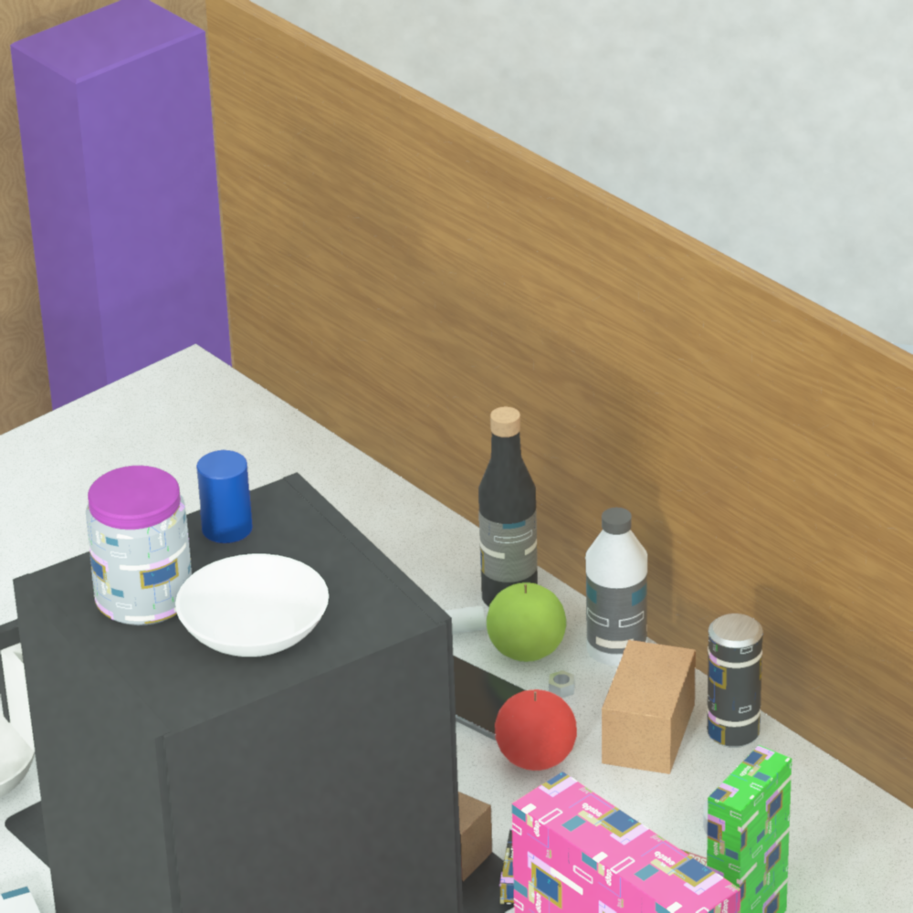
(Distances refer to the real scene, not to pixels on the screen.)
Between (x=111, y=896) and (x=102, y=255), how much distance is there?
1447 millimetres

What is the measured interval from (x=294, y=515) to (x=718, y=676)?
1.699 feet

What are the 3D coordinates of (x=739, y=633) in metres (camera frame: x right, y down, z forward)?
(0.276, 0.173, 3.308)

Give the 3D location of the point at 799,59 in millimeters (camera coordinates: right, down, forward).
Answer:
(542, -627, 5347)

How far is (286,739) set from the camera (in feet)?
9.41

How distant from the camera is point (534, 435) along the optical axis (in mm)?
3651

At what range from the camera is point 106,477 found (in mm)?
2897

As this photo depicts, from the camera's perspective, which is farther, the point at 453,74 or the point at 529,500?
the point at 453,74

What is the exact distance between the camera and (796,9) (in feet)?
17.38

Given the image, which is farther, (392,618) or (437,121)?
(437,121)

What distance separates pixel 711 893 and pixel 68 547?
1.15 metres

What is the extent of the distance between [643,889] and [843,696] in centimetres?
69.9

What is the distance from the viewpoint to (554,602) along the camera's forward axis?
3.47m

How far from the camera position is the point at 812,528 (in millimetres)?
3338

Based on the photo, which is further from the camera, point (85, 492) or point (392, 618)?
point (85, 492)

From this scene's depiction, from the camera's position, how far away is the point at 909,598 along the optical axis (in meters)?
3.26

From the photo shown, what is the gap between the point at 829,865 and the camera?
3.23 metres
